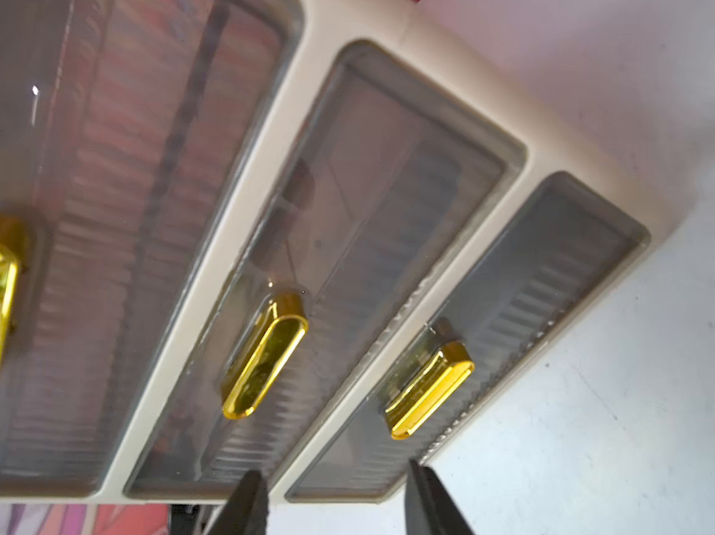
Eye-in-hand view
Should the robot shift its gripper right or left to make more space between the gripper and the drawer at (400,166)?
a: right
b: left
b
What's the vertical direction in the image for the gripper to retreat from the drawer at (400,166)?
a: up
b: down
b
